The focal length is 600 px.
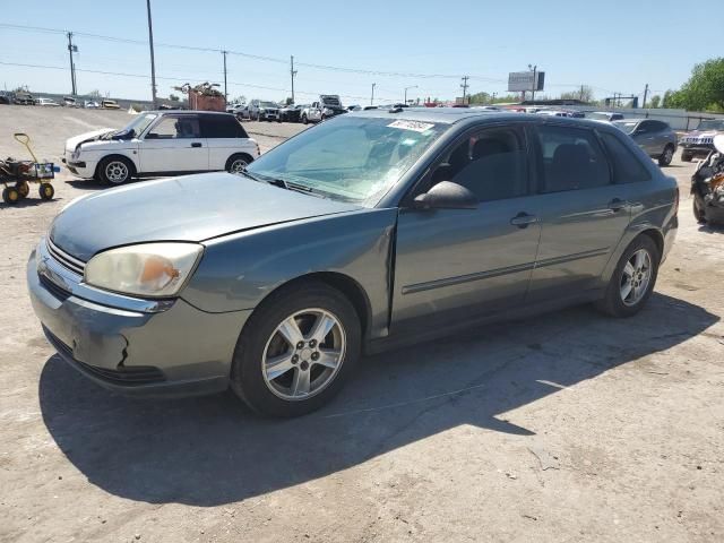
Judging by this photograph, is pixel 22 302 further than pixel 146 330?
Yes

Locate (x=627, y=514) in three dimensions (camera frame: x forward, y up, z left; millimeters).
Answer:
(2617, -1064, -1163)

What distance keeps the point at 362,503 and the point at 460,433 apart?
32.1 inches

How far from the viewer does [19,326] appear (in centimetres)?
427

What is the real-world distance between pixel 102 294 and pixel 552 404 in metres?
2.58

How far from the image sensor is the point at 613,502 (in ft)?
8.82

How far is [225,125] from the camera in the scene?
13117mm

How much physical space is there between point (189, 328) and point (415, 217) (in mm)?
1441

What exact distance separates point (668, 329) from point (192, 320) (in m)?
4.02

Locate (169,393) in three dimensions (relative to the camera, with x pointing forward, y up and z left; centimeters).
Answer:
(282, -57, 91)

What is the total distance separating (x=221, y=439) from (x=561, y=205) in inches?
110

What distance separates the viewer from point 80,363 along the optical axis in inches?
114

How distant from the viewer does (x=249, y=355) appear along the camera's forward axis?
295 centimetres

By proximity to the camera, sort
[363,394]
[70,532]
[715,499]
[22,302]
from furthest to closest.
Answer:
[22,302], [363,394], [715,499], [70,532]

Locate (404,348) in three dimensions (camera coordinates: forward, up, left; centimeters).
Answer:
(426, -55, -30)

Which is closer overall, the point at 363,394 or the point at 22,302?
the point at 363,394

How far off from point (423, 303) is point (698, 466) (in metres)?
1.66

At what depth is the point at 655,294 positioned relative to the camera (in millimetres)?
6008

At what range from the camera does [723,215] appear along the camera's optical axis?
911 cm

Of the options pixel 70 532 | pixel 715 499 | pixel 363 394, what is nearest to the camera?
pixel 70 532

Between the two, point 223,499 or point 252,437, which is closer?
point 223,499

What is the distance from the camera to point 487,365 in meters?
4.06

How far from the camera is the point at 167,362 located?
275 cm
